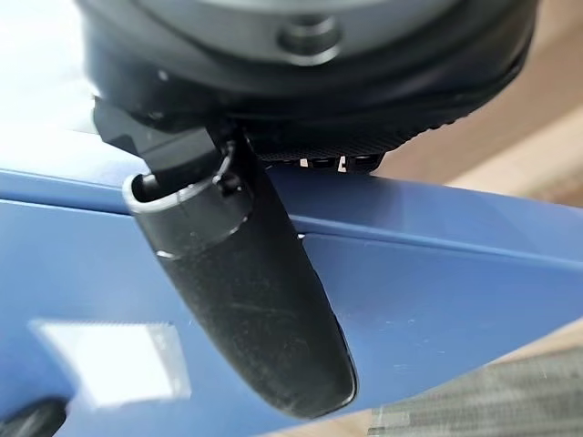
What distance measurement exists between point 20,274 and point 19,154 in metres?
0.05

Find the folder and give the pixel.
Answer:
(437,301)

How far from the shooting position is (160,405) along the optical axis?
0.17 meters

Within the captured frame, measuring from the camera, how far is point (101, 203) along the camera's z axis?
0.284 feet

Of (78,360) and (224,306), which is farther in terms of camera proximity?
(78,360)

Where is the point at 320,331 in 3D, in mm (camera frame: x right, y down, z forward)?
(8, 27, 72)

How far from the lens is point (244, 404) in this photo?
0.545ft

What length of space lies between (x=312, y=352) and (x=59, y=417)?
18.6 centimetres

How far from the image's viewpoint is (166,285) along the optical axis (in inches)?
4.21

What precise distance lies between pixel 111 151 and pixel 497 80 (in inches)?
4.26

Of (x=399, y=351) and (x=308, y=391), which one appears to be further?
(x=399, y=351)

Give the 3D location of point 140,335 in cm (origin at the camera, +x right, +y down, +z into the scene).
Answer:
(-6.8, 4.9, 12.8)

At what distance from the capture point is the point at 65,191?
8.5 centimetres

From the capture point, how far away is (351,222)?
0.296 ft

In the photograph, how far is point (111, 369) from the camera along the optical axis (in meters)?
0.14

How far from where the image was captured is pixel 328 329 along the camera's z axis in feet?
0.24

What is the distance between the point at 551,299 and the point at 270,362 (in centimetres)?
10.7

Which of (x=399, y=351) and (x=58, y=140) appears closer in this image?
(x=58, y=140)
